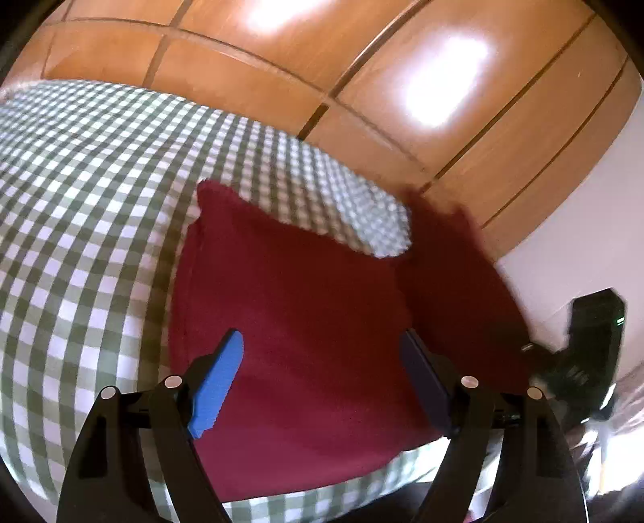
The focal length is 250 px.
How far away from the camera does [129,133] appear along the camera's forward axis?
9.05 inches

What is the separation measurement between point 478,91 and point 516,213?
61.8 cm

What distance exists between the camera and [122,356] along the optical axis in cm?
11.6

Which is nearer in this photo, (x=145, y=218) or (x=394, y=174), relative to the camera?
(x=145, y=218)

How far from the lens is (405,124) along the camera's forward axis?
51.1 cm

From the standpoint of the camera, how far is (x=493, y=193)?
2.348 feet

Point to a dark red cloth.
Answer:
(306, 322)

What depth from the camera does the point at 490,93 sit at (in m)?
0.424

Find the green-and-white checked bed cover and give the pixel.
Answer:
(81,201)

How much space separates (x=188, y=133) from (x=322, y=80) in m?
0.295

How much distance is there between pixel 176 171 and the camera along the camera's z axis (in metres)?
0.249

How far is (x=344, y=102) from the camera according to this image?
456 mm

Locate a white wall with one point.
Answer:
[584,225]

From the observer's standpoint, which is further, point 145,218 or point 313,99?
point 313,99

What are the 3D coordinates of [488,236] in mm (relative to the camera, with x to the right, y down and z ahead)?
(725, -152, 908)

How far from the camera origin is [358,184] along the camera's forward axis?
552 mm

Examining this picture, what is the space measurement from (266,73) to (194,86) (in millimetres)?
153

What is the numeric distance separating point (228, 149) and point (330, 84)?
0.892ft

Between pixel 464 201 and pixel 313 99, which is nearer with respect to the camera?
pixel 313 99

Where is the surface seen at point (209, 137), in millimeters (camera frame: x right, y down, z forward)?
(-179, -214, 328)
